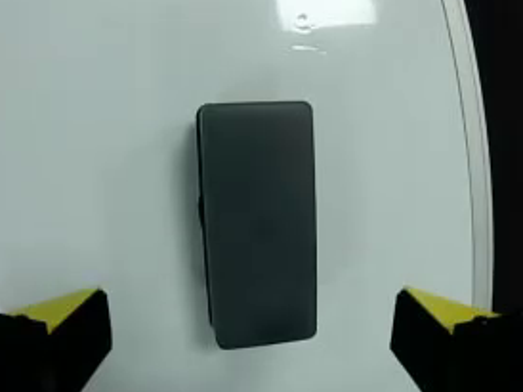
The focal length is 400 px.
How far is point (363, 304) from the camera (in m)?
0.212
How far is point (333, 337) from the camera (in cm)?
21.1
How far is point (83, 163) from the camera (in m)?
0.195
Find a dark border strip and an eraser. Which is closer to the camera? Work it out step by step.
Dark border strip: at (478, 18), depth ≈ 21.8 cm
Eraser: at (256, 222), depth ≈ 15.8 cm
Compare the depths: 15.8 < 21.8
Closer to the camera: eraser
